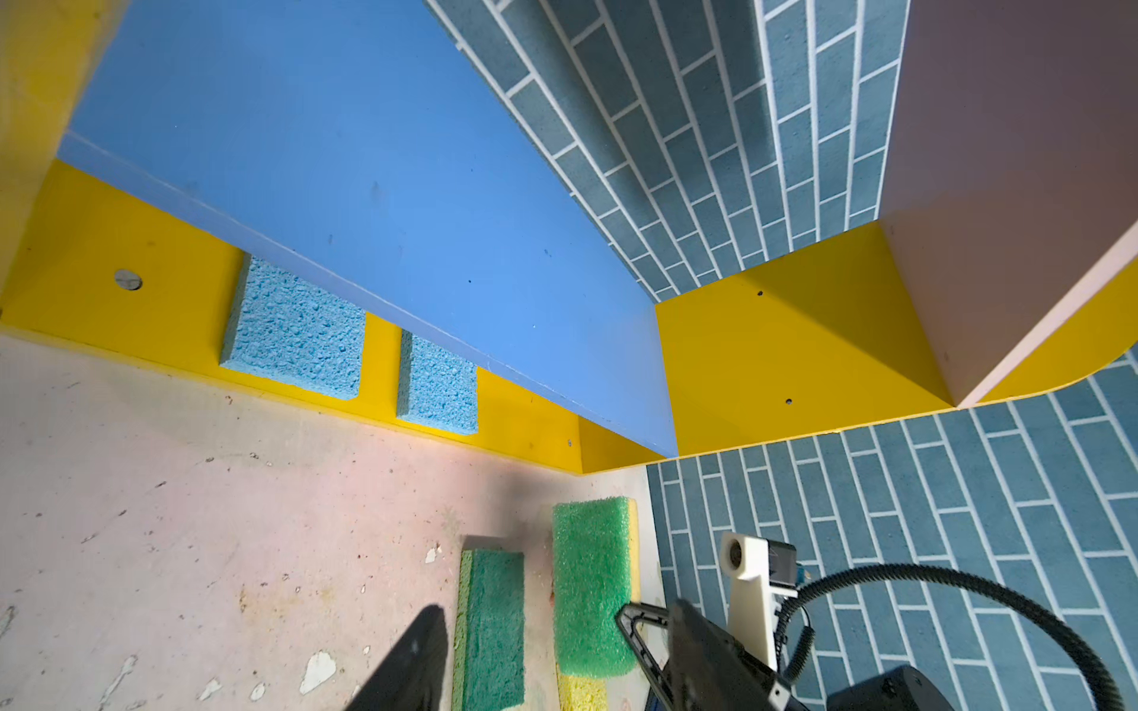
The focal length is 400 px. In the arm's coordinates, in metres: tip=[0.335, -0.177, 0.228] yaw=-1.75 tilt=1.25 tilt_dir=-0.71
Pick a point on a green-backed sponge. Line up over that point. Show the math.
Green-backed sponge: pixel (594, 527)
Spot straight below the gripper: (176, 622)
Error right in the image: about 0.220 m
Error up in the image: about 0.063 m
Image right, in the arm's axes = (cos(yaw), sin(yaw)) = (cos(-1.75), sin(-1.75)) = (-0.178, -0.984)
Image up, in the arm's axes = (-sin(yaw), cos(yaw)) = (0.984, -0.178)
Move = error right * image right + error up * image up = 0.220 * (-0.178, -0.984) + 0.063 * (0.984, -0.178) = (0.023, -0.228) m
Target = tip + move = (0.335, -0.177) + (0.023, -0.228) = (0.358, -0.405) m
Length of the move = sqrt(0.023^2 + (-0.228)^2) = 0.229 m
Lined up to begin with (within 0.02 m)? 0.229 >= 0.02, so no
